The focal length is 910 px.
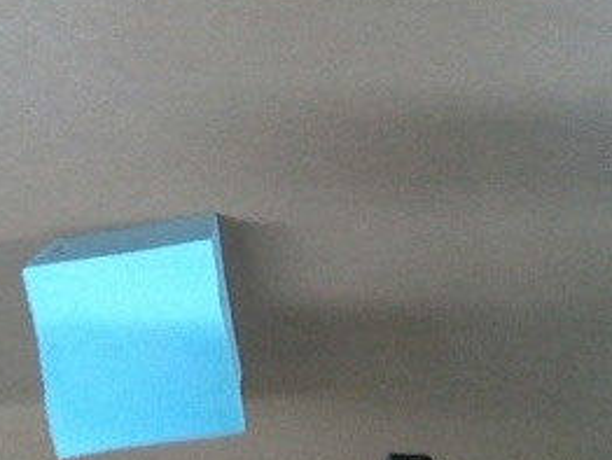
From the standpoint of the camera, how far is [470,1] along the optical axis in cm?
32.4

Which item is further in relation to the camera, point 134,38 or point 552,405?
point 552,405

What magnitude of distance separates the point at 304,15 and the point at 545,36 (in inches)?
3.33

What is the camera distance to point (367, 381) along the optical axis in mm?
342

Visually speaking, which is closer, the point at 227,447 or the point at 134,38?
the point at 134,38

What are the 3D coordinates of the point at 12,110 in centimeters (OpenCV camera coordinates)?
(-10.5, -4.3, 31.4)

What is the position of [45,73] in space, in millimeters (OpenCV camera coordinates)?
(-93, -56, 313)

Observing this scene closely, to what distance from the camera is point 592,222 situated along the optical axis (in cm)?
34.0

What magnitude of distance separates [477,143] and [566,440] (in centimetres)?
11.4

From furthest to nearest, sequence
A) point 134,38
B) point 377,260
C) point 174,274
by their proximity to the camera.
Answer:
point 377,260
point 134,38
point 174,274

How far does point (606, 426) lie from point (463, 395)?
0.053m

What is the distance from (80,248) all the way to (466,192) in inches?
5.46

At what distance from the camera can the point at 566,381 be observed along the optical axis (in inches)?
13.72

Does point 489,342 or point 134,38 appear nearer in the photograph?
point 134,38

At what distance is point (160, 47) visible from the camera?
1.035ft

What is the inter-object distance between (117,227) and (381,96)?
0.106 m

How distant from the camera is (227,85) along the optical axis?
1.049 feet

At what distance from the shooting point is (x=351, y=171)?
0.329 meters

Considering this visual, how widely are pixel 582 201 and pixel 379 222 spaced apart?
72 millimetres

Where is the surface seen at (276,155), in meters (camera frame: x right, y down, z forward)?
(-0.011, -0.027, 0.326)

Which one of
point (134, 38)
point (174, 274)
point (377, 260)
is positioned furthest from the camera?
point (377, 260)

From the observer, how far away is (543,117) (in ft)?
1.091

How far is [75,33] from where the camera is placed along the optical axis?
31.2cm
